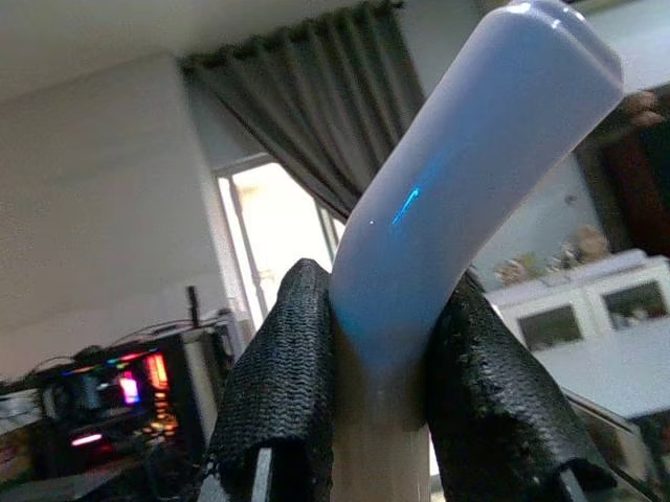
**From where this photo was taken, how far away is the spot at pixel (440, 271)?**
6.9 centimetres.

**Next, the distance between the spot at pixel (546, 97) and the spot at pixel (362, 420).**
6.0 centimetres.

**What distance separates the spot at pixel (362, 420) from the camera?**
7.5 centimetres.

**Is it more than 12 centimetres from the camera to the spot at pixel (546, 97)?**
No.

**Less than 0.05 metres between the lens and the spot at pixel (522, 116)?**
No.

